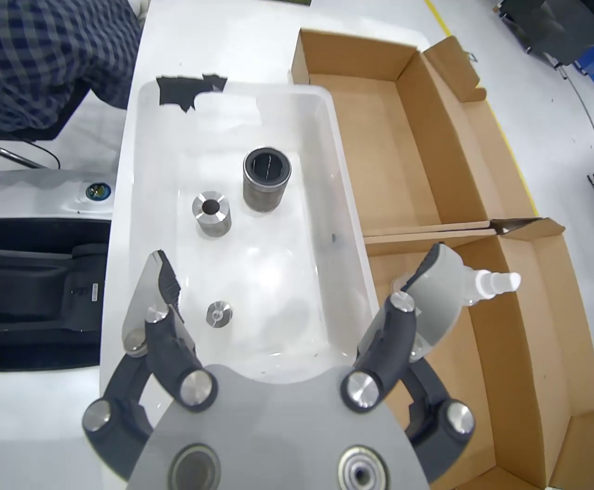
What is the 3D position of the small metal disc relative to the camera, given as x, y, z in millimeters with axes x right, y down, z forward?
[-66, 75, 209]
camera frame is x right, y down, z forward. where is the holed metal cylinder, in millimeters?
[-86, -23, 246]
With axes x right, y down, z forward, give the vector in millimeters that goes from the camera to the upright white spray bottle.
[172, 41, 181]
